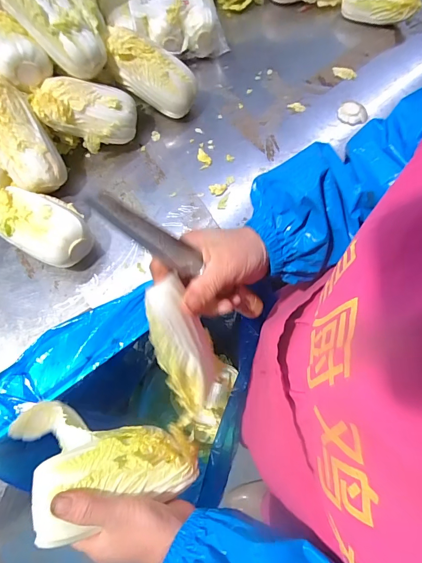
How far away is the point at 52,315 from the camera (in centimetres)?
48.7

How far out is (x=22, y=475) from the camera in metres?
0.41

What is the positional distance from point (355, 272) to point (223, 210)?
0.34 m

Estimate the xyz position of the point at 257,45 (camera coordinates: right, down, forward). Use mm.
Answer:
(87, -440, 671)

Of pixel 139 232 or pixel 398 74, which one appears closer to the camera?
pixel 139 232

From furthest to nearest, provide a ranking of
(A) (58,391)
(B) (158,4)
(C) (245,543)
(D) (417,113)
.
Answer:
(B) (158,4), (A) (58,391), (D) (417,113), (C) (245,543)

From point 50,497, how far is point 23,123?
0.45m

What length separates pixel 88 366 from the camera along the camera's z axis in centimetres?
45.7

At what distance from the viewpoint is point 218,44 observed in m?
0.62

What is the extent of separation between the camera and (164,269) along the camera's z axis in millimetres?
305

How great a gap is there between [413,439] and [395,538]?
0.05 m

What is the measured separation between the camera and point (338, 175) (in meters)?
0.31

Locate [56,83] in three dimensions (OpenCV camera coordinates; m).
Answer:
(-0.213, -0.271, 0.500)

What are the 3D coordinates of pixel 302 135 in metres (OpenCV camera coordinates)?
(0.154, -0.242, 0.589)

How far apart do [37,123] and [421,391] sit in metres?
0.55

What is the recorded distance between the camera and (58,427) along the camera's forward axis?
1.255 ft

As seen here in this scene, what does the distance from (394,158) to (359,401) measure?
0.24 m

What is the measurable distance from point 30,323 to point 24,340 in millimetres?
23

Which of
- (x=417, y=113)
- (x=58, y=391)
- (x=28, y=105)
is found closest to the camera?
(x=417, y=113)

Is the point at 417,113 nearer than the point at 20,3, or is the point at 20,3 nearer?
the point at 417,113

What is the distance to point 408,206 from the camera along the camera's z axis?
0.650 feet

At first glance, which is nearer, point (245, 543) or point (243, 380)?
point (245, 543)

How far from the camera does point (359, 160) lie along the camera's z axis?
1.086 feet
